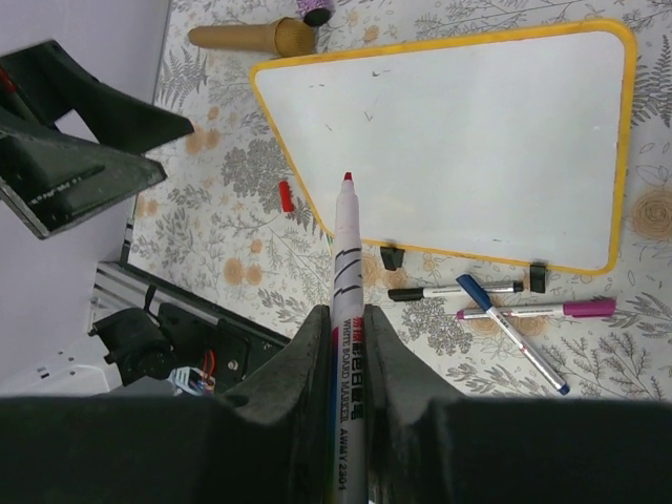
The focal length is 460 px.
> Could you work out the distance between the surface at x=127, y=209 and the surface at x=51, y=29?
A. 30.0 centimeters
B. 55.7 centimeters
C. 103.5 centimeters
A
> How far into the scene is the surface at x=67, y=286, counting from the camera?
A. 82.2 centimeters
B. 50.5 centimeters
A
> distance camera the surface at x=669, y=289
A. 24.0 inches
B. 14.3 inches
B
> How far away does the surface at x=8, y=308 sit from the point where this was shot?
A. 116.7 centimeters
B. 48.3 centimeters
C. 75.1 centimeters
C
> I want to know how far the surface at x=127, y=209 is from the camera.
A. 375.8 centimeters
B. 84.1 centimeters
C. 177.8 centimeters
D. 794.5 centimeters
B
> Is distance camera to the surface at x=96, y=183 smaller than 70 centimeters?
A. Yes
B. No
A
